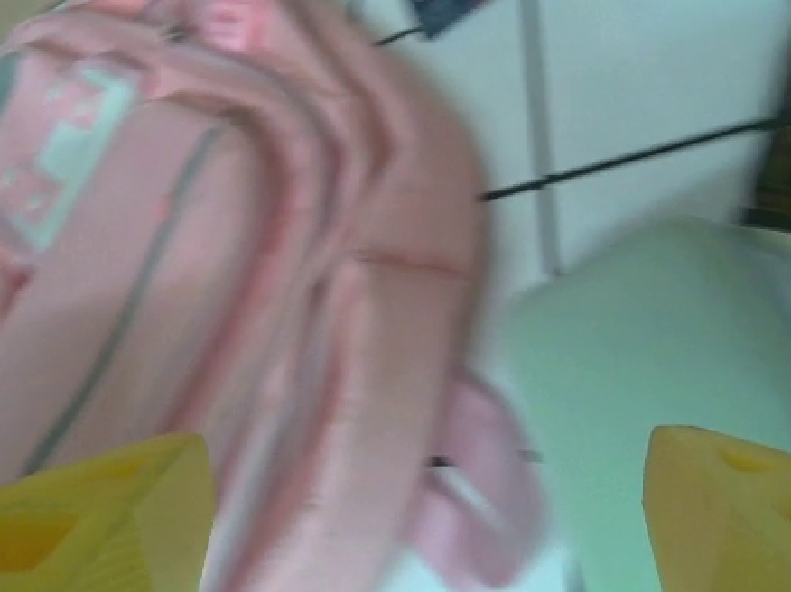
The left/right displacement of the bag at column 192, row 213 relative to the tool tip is 9.6 cm left.
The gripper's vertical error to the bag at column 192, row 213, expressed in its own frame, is 6.6 cm down.
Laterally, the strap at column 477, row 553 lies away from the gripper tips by 2.0 cm right.
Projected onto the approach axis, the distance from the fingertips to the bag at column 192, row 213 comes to 20.0 cm.
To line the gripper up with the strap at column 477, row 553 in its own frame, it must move 14.1 cm down.
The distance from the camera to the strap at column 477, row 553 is 24.1 cm.
